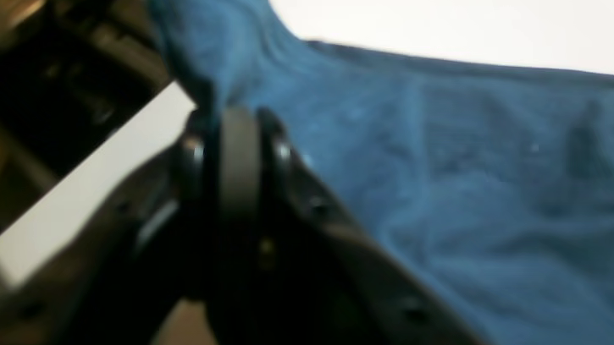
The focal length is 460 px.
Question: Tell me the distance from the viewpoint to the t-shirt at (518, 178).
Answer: 274 mm

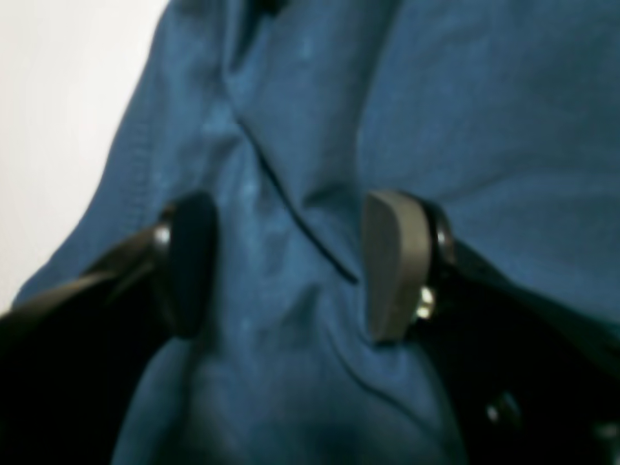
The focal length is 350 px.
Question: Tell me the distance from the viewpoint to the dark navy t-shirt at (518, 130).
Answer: 115 mm

